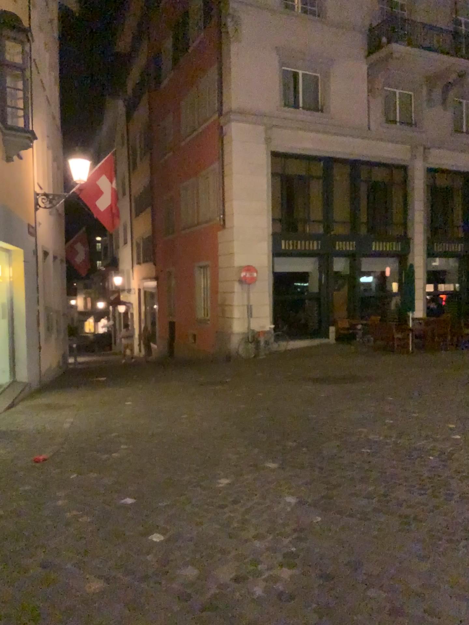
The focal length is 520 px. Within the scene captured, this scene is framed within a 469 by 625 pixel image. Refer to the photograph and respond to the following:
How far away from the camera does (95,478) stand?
4324 mm

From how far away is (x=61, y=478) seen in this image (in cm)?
434

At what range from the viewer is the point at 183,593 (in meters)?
2.66

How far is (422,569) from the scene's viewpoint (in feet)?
9.28

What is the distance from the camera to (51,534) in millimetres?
3342

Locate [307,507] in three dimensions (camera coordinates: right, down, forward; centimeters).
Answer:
(52, 141, 365)

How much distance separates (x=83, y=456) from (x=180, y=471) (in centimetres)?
106

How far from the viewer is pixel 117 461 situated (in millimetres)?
4766

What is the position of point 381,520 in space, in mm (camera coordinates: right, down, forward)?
(968, 1407, 3426)

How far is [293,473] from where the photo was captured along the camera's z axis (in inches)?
171

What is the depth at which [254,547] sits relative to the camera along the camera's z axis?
312 centimetres

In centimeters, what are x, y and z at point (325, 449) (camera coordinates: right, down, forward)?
(87, 137, 497)

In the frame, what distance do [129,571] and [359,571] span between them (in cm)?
125

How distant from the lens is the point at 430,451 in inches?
189
